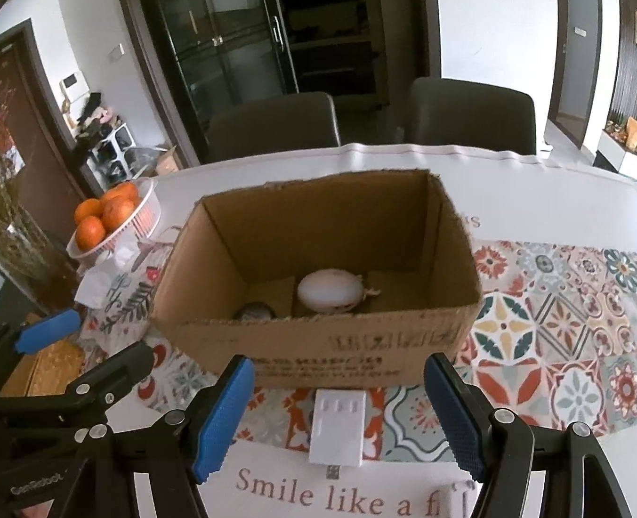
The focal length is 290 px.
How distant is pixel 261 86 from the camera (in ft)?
4.52

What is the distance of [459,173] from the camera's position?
488 mm

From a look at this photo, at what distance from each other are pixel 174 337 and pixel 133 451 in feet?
0.47

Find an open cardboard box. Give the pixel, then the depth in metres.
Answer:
[315, 344], 0.183 metres

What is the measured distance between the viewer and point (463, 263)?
18.0 cm

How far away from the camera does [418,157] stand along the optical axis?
0.54 metres

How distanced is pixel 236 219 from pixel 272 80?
4.610 ft

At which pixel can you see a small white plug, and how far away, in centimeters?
(458, 505), 16.6 centimeters

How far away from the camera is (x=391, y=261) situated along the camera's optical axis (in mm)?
329

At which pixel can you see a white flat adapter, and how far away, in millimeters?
(338, 422), 235 millimeters

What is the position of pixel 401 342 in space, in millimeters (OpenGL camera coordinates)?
(52, -52, -173)

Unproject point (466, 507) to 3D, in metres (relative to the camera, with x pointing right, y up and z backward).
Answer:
(0.130, -0.222, -0.162)

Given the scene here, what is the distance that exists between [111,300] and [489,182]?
654 mm

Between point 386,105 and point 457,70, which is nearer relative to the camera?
point 457,70

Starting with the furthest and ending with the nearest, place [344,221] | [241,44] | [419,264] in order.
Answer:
[241,44] > [419,264] > [344,221]

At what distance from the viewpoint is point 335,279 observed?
1.005 feet

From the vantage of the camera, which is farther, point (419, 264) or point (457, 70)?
point (457, 70)

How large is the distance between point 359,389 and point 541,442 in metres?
0.23

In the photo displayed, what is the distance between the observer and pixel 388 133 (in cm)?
159.9

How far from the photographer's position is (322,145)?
656mm
